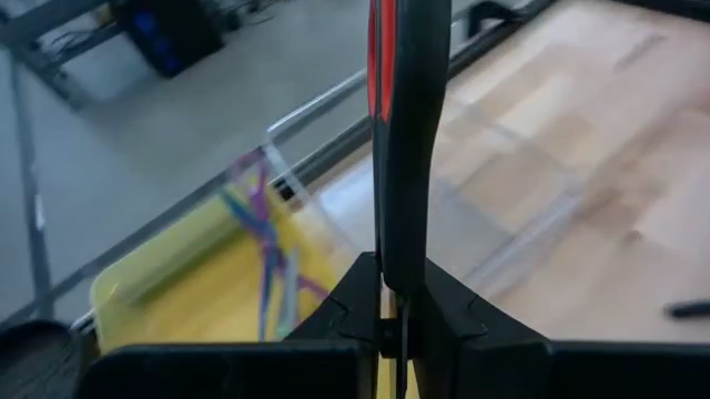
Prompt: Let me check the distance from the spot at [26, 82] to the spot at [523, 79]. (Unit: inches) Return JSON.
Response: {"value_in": 154.1}

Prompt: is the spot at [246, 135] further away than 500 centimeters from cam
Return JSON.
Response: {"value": false}

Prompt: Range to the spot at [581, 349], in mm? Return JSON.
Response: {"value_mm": 35}

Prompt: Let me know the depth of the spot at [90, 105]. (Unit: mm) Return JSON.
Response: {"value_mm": 2517}

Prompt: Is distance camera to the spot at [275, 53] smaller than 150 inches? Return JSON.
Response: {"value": true}

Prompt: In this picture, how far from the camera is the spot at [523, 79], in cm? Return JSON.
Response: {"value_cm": 46.5}

